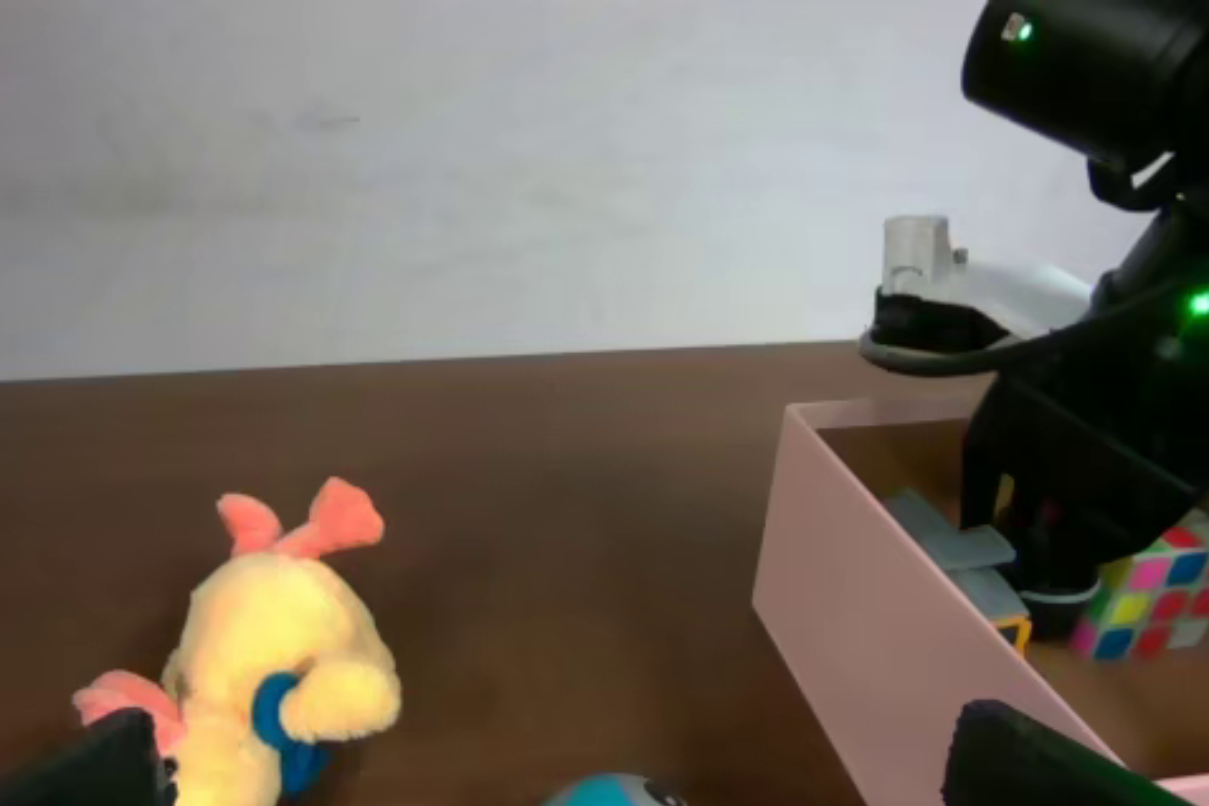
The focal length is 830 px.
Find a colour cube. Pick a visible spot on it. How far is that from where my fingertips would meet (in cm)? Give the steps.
Where the fingertips would meet: at (559, 749), depth ≈ 9.5 cm
Colour cube: at (1157, 607), depth ≈ 34.2 cm
Forward = object depth - fingertip depth = 34.2 - 9.5 = 24.7 cm
Right of the fingertips ≈ 24.8 cm
Down from the fingertips ≈ 2.9 cm
Total distance = √(forward² + right² + down²) = √(24.7² + 24.8² + 2.9²) = 35.1 cm
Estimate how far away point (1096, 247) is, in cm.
66.1
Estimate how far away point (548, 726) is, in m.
0.318
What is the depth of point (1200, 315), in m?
0.237
